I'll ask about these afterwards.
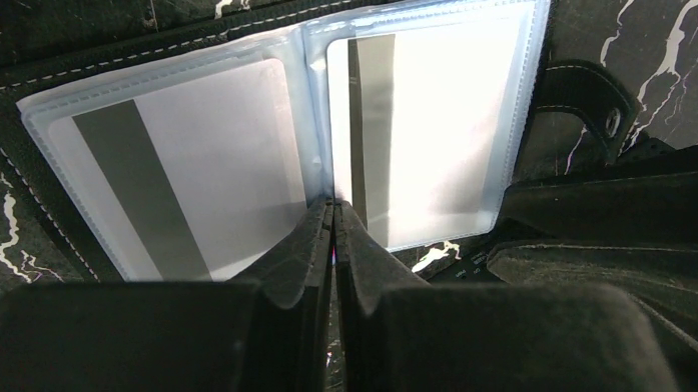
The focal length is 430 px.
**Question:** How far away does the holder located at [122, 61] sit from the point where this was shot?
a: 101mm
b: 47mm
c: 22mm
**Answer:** a: 101mm

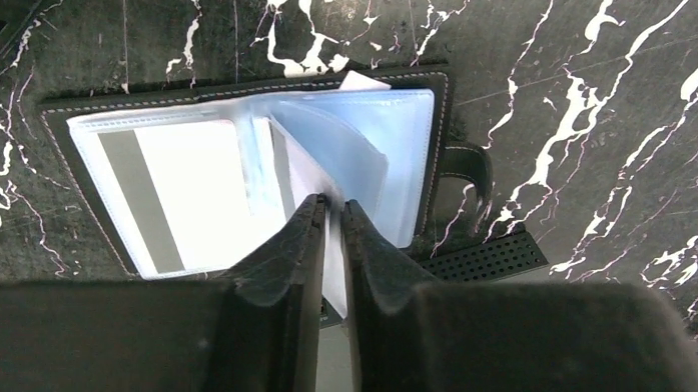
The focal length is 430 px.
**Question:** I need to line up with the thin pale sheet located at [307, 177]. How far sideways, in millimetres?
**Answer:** 9mm left

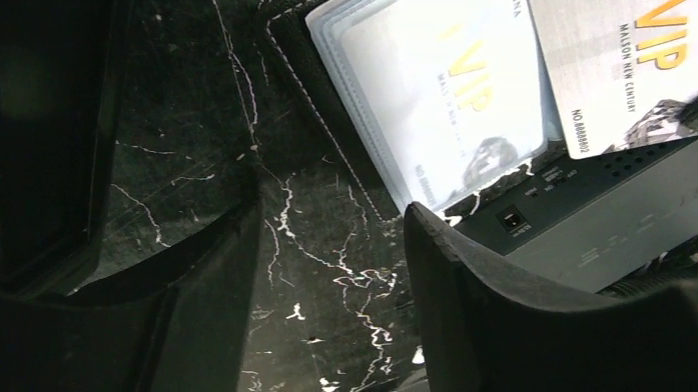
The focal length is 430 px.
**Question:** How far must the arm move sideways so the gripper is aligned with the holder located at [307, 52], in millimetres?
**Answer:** 6mm left

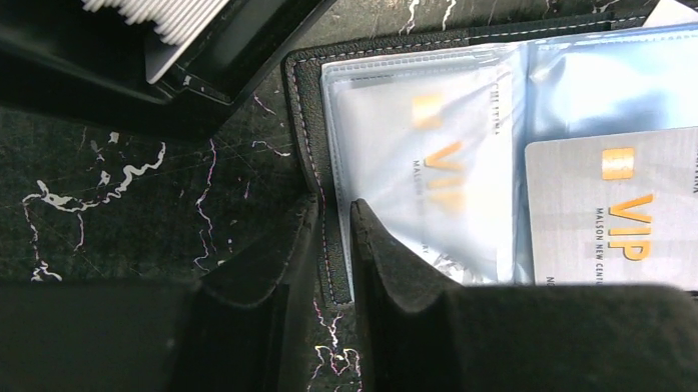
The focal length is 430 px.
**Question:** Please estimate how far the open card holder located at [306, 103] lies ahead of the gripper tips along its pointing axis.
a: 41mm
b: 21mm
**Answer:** b: 21mm

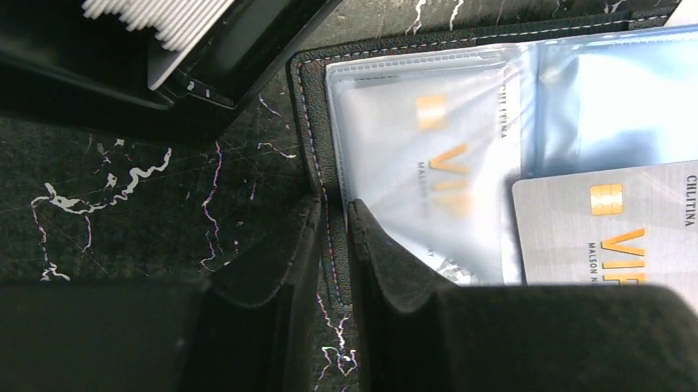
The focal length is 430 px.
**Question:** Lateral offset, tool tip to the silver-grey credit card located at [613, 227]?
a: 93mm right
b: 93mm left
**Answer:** a: 93mm right

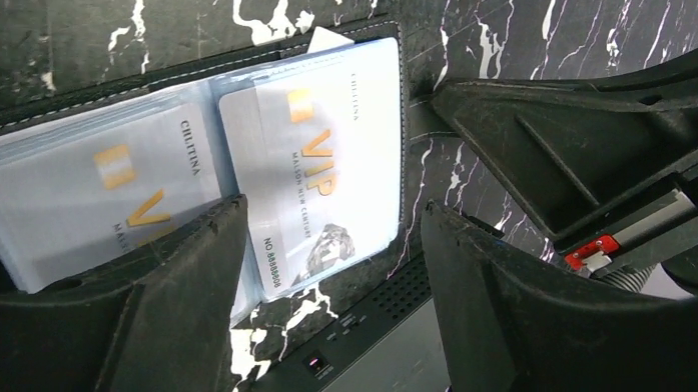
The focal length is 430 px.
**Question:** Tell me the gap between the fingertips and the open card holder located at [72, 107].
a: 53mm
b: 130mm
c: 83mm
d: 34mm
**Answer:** c: 83mm

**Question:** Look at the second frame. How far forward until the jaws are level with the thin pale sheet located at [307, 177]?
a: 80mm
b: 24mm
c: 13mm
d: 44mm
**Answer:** c: 13mm

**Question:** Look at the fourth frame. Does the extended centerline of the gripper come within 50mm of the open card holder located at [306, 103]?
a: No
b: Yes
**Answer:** b: Yes

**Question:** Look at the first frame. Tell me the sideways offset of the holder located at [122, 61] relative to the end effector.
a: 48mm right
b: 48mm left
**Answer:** b: 48mm left

